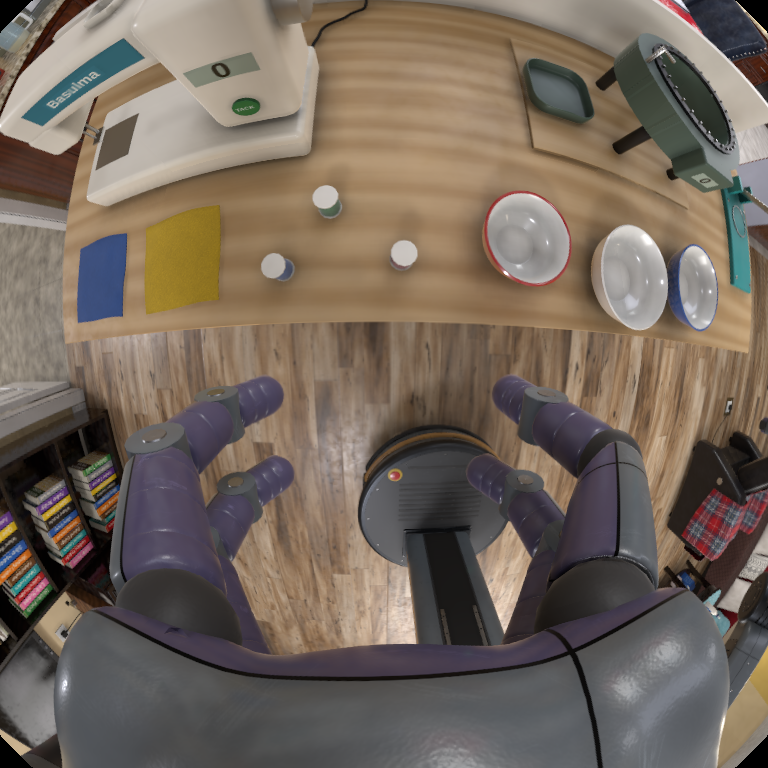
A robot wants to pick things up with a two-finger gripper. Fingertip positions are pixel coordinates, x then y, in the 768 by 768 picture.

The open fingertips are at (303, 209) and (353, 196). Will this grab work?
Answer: Yes

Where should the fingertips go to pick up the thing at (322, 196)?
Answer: [[310, 214], [347, 197]]

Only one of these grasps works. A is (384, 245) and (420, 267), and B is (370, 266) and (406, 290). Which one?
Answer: A

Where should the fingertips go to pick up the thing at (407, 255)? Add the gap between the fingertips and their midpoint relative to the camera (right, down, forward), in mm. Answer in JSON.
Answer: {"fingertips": [[382, 249], [420, 266]], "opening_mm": 50, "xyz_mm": [21, -152, 356]}

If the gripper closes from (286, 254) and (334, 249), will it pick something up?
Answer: No

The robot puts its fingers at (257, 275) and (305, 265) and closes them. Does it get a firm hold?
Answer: Yes

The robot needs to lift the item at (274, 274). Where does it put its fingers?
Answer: [[272, 287], [289, 250]]

